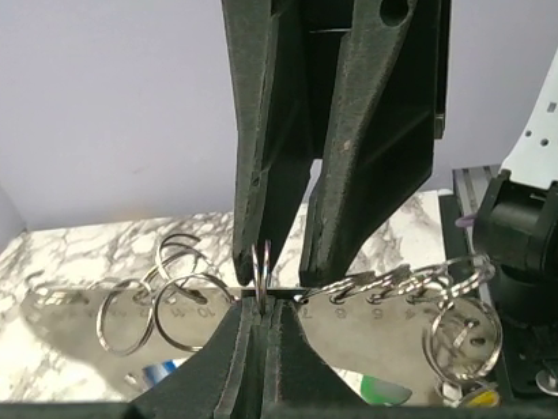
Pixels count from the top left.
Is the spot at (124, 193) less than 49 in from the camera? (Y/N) Y.
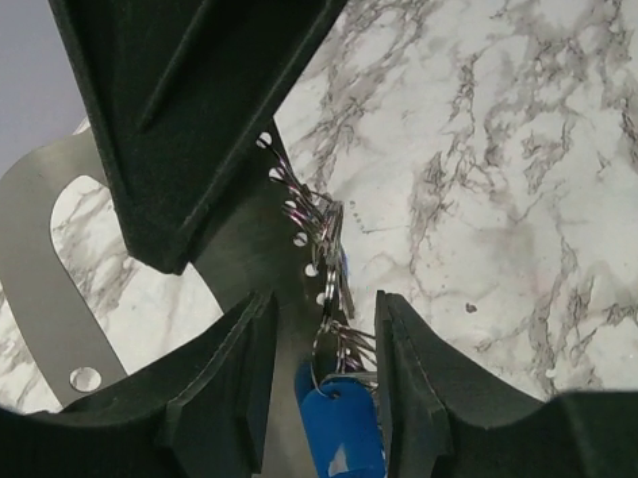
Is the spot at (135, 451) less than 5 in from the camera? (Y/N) Y.
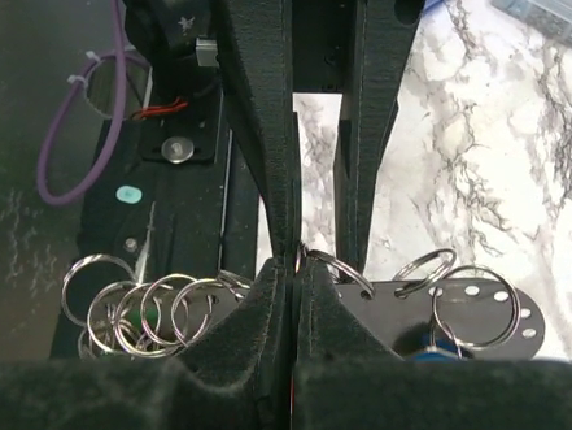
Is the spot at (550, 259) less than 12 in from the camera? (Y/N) N.
